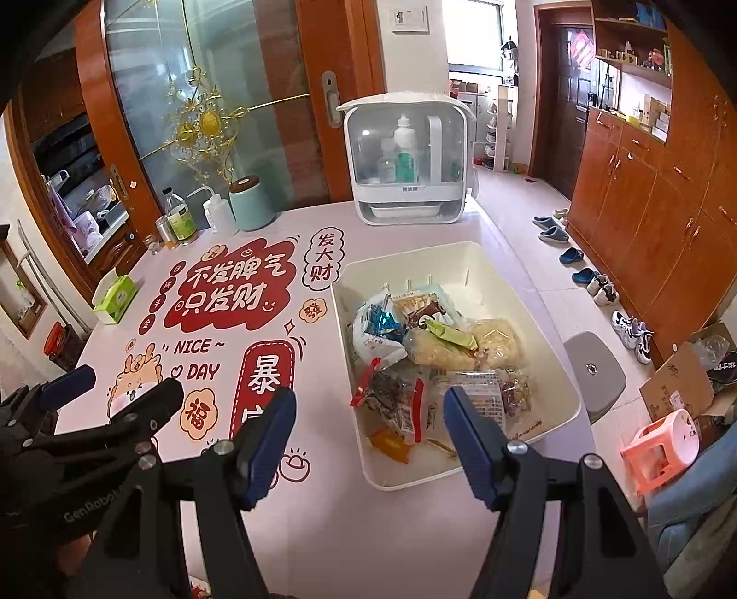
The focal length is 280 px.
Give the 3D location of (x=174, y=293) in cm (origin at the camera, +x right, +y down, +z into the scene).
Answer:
(-46.7, -5.7, 55.9)

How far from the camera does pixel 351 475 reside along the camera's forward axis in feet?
0.959

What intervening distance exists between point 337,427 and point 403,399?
0.328ft

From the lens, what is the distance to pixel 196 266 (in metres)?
0.619

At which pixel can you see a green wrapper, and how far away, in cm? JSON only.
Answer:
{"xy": [449, 334], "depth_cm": 33.5}

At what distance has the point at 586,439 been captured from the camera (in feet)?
0.872

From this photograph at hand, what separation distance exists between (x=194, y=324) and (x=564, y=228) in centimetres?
230.6

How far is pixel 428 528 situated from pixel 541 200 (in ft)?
8.882

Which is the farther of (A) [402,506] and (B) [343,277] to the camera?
(B) [343,277]

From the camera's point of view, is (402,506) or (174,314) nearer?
(402,506)

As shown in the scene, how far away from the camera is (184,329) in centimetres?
47.8

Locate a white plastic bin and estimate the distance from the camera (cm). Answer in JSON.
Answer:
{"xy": [491, 288], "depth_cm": 39.5}

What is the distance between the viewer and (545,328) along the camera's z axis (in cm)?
38.9

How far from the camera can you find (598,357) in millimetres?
643

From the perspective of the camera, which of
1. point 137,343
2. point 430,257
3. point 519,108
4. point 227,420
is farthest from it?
point 519,108

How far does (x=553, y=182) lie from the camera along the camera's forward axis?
224.6cm

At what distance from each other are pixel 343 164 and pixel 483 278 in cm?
49.2

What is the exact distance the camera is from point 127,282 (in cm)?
55.5

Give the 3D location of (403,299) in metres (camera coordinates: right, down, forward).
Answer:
(0.049, -0.026, 0.405)
